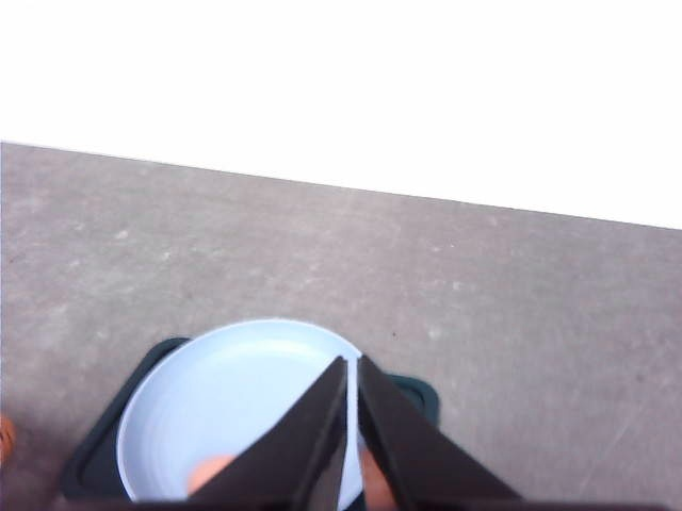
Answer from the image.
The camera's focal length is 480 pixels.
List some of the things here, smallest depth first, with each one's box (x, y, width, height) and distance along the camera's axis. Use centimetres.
1. orange object: [0, 415, 16, 50]; 33.1 cm
2. black tray: [61, 337, 378, 174]; 36.0 cm
3. light blue plate: [116, 319, 246, 190]; 41.7 cm

